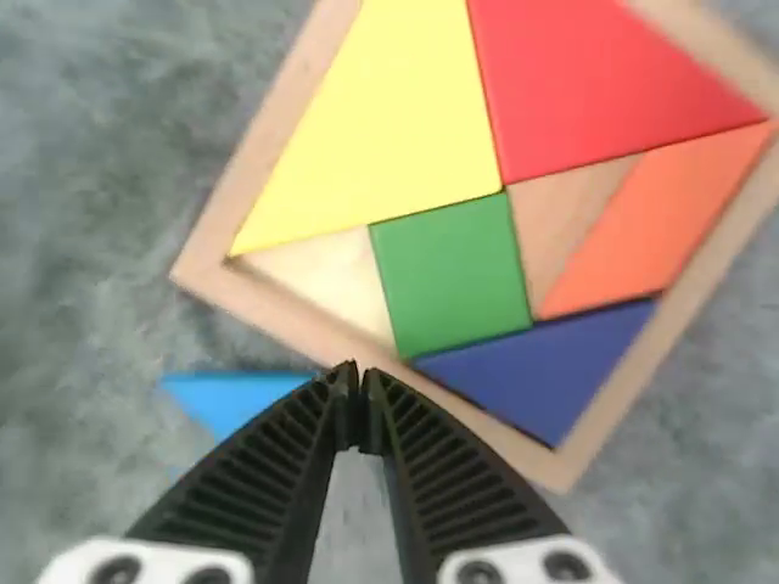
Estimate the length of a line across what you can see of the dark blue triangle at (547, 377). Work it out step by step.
True size ≈ 3.3 cm
Edges: (533, 328), (564, 437)
Size in pixels = √((564 − 533)² + (437 − 328)²) = 113 px
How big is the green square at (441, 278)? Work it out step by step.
True size ≈ 3.7 cm
Edges: (385, 292), (519, 260)
Size in pixels = √((519 − 385)² + (292 − 260)²) = 138 px
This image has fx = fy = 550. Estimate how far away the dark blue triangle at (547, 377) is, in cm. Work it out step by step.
Depth = focal length × true size / size in pixels = 550 × 3.3 / 113 = 16.1 cm
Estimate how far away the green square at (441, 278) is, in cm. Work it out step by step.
Depth = focal length × true size / size in pixels = 550 × 3.7 / 138 = 14.7 cm
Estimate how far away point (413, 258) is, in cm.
14.7
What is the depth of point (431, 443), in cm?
10.2
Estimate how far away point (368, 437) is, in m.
0.118
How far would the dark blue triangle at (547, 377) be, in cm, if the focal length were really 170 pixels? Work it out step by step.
Depth = focal length × true size / size in pixels = 170 × 3.3 / 113 = 5.0 cm
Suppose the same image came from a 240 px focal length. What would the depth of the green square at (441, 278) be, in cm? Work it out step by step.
Depth = focal length × true size / size in pixels = 240 × 3.7 / 138 = 6.4 cm
